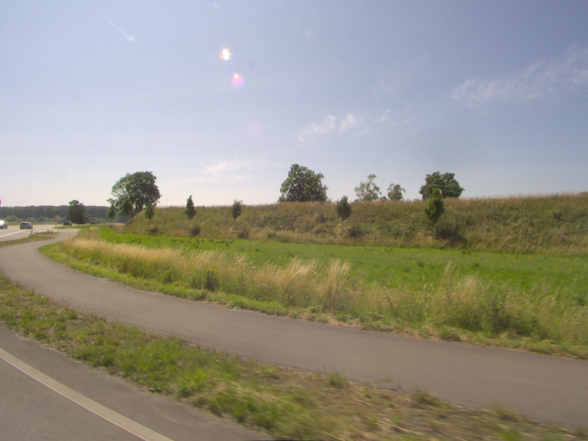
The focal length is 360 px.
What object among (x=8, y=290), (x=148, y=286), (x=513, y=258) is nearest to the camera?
(x=8, y=290)

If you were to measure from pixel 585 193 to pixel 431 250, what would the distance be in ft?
61.0

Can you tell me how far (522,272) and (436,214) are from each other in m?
21.3

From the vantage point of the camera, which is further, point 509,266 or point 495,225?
point 495,225

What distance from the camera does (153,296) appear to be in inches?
378

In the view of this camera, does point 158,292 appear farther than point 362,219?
No

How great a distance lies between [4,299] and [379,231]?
42443 millimetres

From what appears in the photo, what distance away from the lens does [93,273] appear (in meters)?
14.3

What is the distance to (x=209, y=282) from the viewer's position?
11.1 meters

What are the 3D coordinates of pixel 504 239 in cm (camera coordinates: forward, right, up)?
(3887, 2225, -198)

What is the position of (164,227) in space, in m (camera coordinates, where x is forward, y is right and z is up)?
(65.81, -23.99, -1.21)

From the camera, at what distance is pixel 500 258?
31015 mm

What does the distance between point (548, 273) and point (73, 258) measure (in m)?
27.4

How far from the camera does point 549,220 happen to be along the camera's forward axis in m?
39.5

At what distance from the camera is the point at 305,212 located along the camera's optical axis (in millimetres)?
56634

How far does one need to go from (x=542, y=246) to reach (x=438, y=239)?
9.70 m

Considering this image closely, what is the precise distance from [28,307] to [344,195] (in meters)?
43.3

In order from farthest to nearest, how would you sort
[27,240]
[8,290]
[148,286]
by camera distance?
[27,240], [148,286], [8,290]

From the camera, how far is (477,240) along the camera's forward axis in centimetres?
4001

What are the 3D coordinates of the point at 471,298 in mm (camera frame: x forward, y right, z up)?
(7273, 3539, -1500)

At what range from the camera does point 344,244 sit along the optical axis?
45.8 metres

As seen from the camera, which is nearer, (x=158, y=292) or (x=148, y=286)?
(x=158, y=292)

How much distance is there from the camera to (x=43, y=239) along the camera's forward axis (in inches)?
1636
